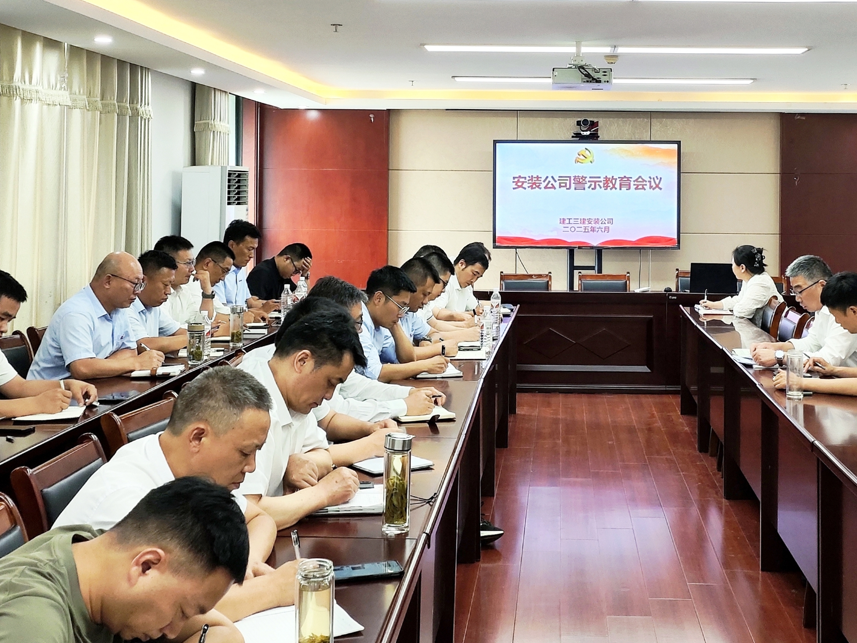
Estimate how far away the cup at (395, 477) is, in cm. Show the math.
Edge pixels: (398, 430), (394, 536)
True size ≈ 25.2 cm
Apparent size = √((398 − 394)² + (536 − 430)²) = 106 px
Focal length ≈ 1120 px
Depth = focal length × true size ÷ apparent size = 1120 × 25.2 ÷ 106 = 266.3 cm
